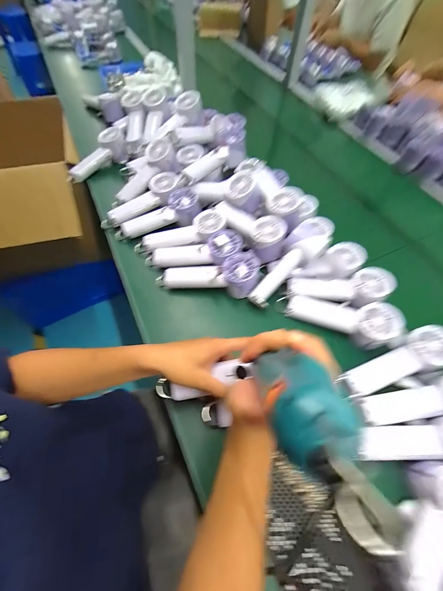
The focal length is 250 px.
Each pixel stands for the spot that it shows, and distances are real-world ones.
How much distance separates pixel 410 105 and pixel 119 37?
4.093 ft

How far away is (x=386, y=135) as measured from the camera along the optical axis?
31.41 inches

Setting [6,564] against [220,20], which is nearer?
[6,564]

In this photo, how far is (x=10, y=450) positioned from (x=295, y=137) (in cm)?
161.9

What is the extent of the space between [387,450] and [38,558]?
0.424 metres

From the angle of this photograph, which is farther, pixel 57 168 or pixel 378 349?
pixel 57 168

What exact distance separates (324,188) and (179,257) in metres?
1.360

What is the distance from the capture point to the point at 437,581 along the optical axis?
0.288 meters

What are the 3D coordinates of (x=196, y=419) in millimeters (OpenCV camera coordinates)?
(-41, 200, 409)

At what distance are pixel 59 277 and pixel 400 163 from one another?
1.435 meters

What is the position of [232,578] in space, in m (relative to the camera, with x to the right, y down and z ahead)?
(0.009, 0.245, 0.220)

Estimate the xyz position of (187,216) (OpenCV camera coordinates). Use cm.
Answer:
(-7.4, -17.4, 55.7)

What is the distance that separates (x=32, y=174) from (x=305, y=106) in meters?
1.091

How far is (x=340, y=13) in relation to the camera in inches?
52.59

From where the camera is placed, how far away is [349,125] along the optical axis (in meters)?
0.860

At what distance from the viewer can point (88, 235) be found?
732 millimetres

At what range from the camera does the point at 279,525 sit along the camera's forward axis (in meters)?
0.320

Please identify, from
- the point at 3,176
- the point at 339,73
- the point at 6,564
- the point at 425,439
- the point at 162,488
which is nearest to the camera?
the point at 6,564

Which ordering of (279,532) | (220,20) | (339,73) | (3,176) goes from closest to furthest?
(279,532), (3,176), (339,73), (220,20)

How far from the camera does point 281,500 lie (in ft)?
1.095

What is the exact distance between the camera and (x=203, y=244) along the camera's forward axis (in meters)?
0.520

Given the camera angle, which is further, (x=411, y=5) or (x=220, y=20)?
(x=220, y=20)

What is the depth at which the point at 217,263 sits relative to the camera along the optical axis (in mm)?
498
